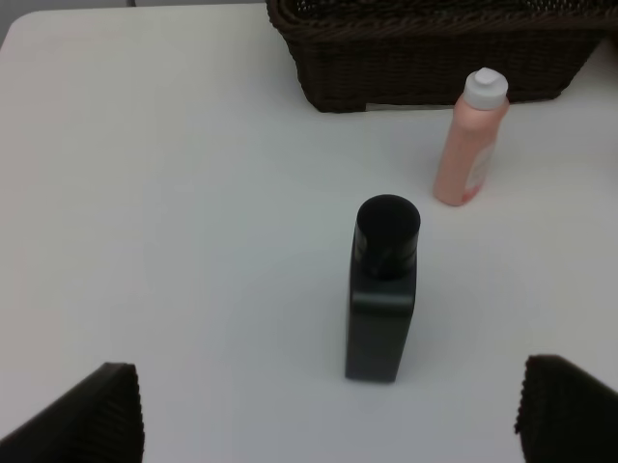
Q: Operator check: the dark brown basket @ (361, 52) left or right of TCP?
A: That's right.
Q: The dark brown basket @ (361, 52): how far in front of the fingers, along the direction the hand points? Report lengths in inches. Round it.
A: I'd say 15 in.
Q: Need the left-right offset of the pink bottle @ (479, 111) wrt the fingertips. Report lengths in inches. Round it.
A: About 4 in right, I think.
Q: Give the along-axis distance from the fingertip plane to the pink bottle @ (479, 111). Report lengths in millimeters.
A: It's 283 mm.
